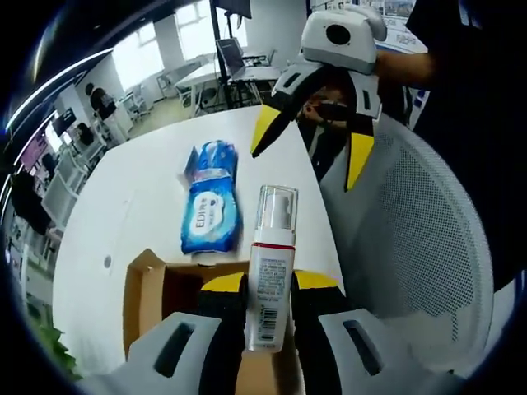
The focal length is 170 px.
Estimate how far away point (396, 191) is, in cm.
21.3
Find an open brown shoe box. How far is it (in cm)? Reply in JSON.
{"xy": [142, 290], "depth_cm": 25.4}
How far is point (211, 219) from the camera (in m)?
0.332
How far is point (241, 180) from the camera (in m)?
0.435
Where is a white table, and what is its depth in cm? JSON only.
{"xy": [132, 197], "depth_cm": 44.4}
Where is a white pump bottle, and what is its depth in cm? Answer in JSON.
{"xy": [269, 271], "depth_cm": 9.8}
